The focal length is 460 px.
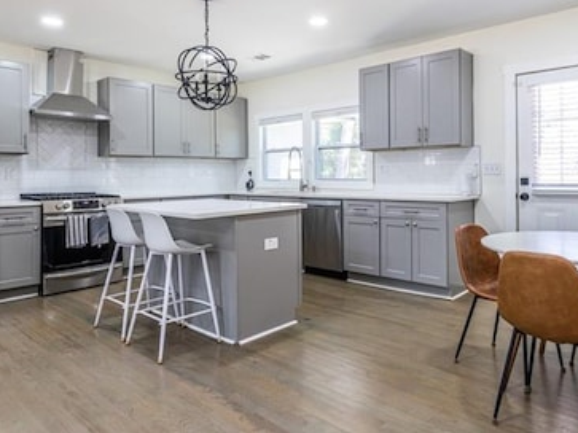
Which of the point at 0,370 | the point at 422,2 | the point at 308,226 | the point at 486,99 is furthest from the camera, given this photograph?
the point at 308,226

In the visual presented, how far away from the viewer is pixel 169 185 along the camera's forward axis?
6.39 m

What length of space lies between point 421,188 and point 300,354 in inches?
104

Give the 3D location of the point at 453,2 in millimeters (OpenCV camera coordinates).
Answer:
(1365, -1779, 3626)

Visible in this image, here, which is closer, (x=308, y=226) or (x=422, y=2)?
(x=422, y=2)

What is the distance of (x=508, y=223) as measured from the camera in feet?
14.0

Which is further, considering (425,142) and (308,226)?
(308,226)

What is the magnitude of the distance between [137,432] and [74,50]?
14.2 ft

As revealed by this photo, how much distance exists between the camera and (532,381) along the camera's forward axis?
102 inches

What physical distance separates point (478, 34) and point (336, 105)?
190 centimetres

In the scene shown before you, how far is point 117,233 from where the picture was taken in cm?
353

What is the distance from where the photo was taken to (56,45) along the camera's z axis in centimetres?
497

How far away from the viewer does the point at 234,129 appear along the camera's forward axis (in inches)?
264

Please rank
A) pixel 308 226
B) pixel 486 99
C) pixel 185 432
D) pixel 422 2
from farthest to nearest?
pixel 308 226 > pixel 486 99 > pixel 422 2 > pixel 185 432

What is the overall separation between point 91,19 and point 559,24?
164 inches

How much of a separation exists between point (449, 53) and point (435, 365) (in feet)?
9.64

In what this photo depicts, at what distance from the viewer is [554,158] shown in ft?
12.9

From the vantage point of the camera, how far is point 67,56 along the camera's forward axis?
16.6ft

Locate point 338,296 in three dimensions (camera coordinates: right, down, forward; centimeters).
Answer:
(48, 74, 445)

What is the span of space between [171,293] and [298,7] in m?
2.52

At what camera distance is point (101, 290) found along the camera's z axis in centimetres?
493

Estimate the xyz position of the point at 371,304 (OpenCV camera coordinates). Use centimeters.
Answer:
(75, 77, 416)
